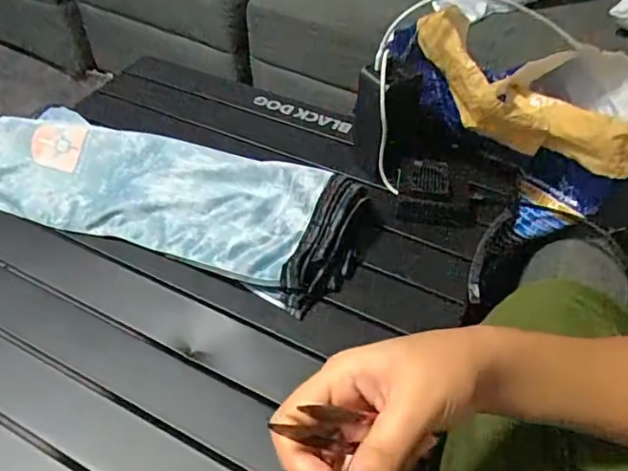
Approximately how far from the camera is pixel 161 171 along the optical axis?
1.953 feet

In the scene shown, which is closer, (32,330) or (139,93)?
(32,330)

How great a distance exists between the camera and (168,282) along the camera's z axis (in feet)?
1.771

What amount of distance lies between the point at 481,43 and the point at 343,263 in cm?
64.4

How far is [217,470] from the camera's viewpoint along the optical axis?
1.376ft

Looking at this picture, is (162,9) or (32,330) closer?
(32,330)

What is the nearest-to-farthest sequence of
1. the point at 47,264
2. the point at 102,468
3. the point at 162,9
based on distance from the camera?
1. the point at 102,468
2. the point at 47,264
3. the point at 162,9

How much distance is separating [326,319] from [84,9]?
1.199 meters

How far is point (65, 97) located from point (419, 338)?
5.547 ft

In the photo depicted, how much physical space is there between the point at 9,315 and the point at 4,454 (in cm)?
13.8

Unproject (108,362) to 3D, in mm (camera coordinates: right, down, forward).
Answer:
(-190, 117, 483)

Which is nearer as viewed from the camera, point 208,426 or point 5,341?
point 208,426

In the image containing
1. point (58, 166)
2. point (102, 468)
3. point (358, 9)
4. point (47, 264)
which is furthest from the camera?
point (358, 9)

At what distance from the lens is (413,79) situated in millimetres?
581

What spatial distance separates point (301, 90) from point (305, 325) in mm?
771

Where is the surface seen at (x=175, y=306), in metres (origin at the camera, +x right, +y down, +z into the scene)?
(-0.139, 0.071, 0.523)

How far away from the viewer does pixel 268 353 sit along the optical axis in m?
0.485

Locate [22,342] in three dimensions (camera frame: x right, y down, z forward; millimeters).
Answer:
(-275, 101, 491)

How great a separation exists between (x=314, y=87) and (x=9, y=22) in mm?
966

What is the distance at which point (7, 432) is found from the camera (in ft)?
1.439

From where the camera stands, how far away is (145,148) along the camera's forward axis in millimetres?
621

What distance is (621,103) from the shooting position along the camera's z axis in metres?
0.558

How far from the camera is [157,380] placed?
1.546 ft
